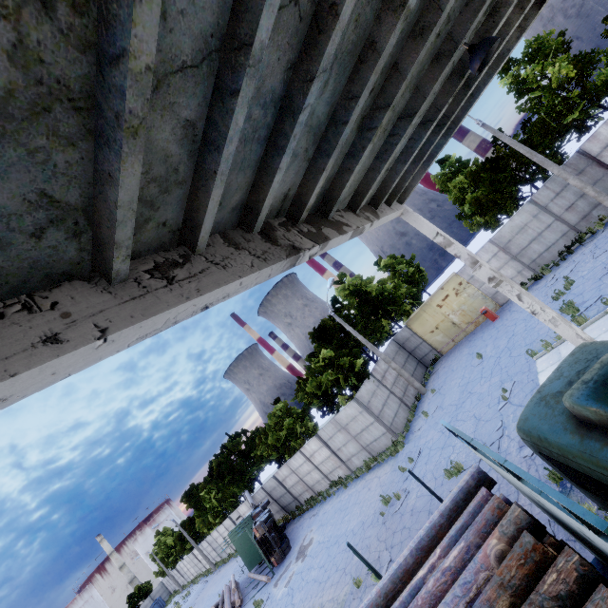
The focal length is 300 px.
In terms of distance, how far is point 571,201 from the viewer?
17.2 m

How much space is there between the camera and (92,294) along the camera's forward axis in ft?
8.31

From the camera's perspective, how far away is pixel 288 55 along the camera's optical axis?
306 centimetres

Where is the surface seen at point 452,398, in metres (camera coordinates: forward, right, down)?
(16.88, 8.25, 5.25)

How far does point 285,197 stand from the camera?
4.88m

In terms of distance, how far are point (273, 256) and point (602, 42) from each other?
89.2m

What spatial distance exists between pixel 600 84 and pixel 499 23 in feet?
62.1

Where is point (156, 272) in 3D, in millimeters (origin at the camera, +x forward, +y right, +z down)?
(3025, -1470, -317)

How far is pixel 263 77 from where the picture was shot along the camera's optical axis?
298cm

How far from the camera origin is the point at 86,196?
7.46ft

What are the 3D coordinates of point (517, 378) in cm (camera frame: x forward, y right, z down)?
(1281, 899, 314)

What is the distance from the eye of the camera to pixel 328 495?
2261cm

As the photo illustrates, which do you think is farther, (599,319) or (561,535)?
(599,319)

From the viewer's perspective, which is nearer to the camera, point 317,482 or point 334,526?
point 334,526

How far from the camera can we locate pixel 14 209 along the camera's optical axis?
194cm

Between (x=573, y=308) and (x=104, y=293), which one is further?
(x=573, y=308)

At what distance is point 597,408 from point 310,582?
711 inches

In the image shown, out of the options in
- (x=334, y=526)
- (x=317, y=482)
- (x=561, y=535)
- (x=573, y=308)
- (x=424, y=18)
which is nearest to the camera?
(x=424, y=18)

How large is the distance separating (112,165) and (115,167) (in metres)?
0.03

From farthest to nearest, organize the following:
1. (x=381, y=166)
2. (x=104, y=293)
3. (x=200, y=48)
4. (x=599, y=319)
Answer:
(x=599, y=319) → (x=381, y=166) → (x=104, y=293) → (x=200, y=48)

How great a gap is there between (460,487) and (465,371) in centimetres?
1565

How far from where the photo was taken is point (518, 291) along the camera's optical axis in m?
8.50

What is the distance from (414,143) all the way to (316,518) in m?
24.0
